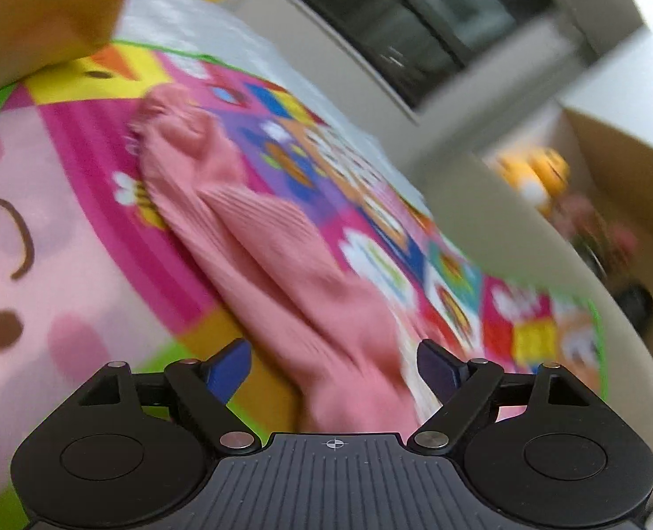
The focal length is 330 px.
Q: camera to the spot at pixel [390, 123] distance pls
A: 79.3 inches or so.
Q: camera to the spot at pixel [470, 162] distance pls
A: 50.9 inches or so.
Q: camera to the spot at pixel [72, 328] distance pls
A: 4.2 inches or so.
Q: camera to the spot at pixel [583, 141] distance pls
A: 44.7 inches or so.
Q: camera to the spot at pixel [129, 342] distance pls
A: 5.0 inches or so.
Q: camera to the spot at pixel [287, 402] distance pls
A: 6.7 inches or so.
